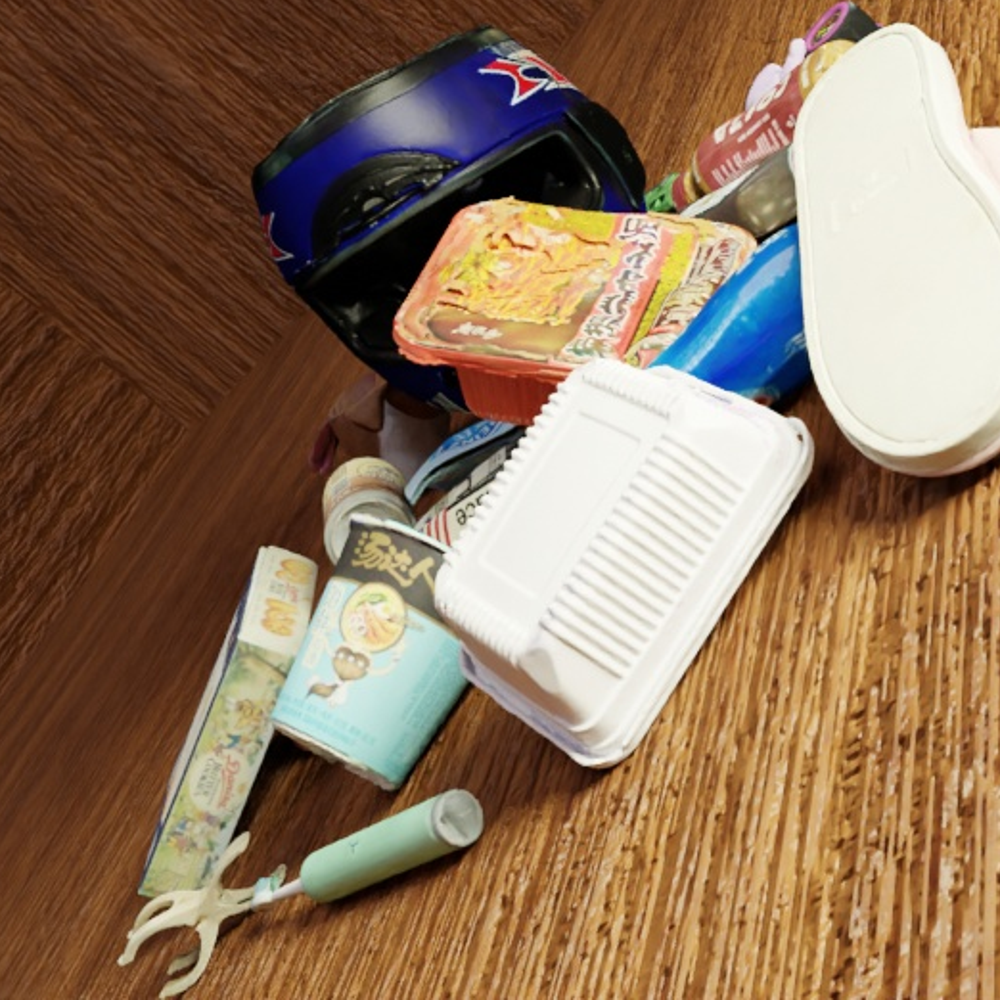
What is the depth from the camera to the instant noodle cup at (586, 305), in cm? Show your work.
Opposite edges: (393, 334), (755, 241)
Actual span parallel to the image plane ≈ 21.2 cm
Span in pixels = √((755 − 393)² + (334 − 241)²) = 374 px
Focal length ≈ 1760 px
Distance from the camera = focal length × actual span ÷ span in pixels = 1760 × 21.2 ÷ 374 = 99.8 cm
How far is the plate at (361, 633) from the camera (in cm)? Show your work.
Opposite edges: (432, 538), (340, 763)
Actual span parallel to the image plane ≈ 16.2 cm
Span in pixels = √((432 − 340)² + (763 − 538)²) = 243 px
Distance from the camera = focal length × actual span ÷ span in pixels = 1760 × 16.2 ÷ 243 = 117.3 cm
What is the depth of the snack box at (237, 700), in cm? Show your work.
Opposite edges: (300, 554), (167, 893)
Actual span parallel to the image plane ≈ 23.8 cm
Span in pixels = √((300 − 167)² + (893 − 554)²) = 364 px
Distance from the camera = focal length × actual span ÷ span in pixels = 1760 × 23.8 ÷ 364 = 115.1 cm
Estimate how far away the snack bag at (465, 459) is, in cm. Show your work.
Opposite edges: (409, 503), (516, 425)
Actual span parallel to the image plane ≈ 8.5 cm
Span in pixels = √((516 − 409)² + (503 − 425)²) = 132 px
Distance from the camera = focal length × actual span ÷ span in pixels = 1760 × 8.5 ÷ 132 = 113.3 cm
